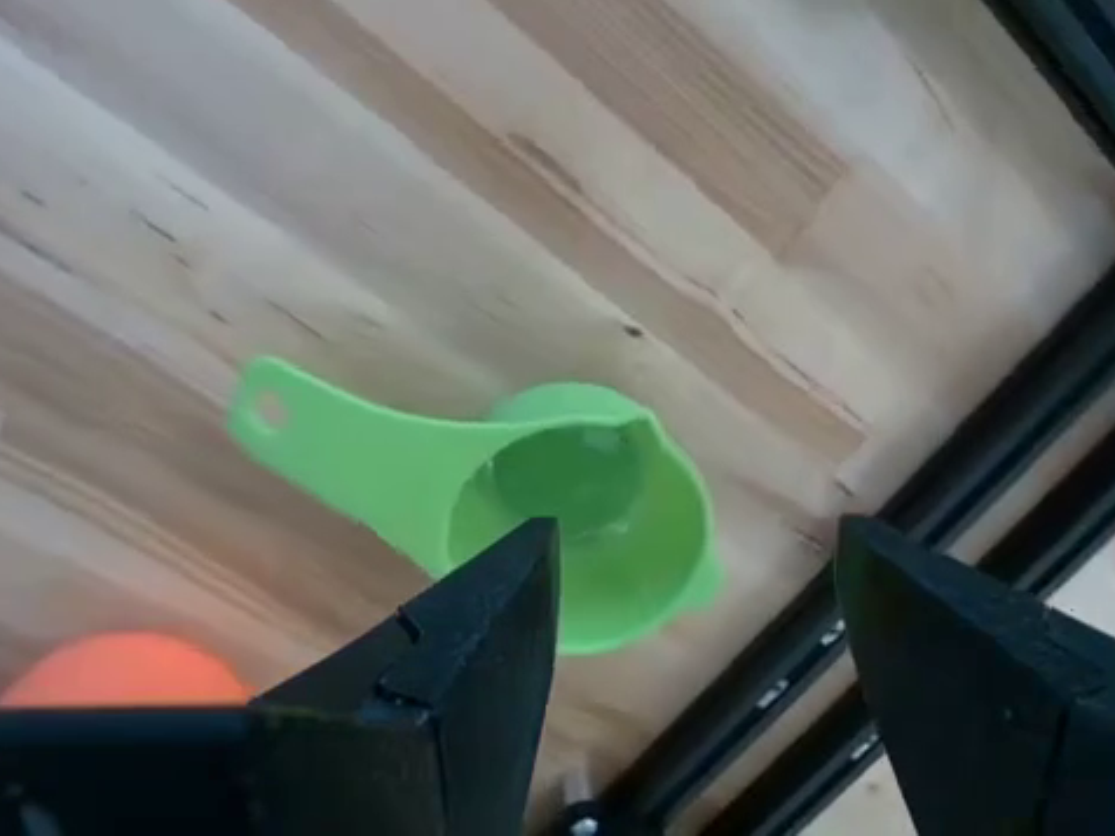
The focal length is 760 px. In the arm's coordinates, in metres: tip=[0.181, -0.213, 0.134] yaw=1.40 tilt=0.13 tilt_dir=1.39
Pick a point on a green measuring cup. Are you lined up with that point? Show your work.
Green measuring cup: pixel (570, 457)
Where the gripper would land: (608, 312)
Gap right in the image: about -0.014 m
Gap up in the image: about -0.050 m
Image right, in the arm's axes = (cos(yaw), sin(yaw)) = (cos(1.40), sin(1.40)) = (0.170, 0.985)
Image up, in the arm's axes = (-sin(yaw), cos(yaw)) = (-0.985, 0.170)
Move = gap right * image right + gap up * image up = -0.014 * (0.170, 0.985) + (-0.050) * (-0.985, 0.170) = (0.047, -0.022) m
Goal = tip + move = (0.181, -0.213) + (0.047, -0.022) = (0.228, -0.235) m
Distance to move = sqrt(0.047^2 + (-0.022)^2) = 0.052 m
Lined up (within 0.02 m)? 0.052 >= 0.02, so no
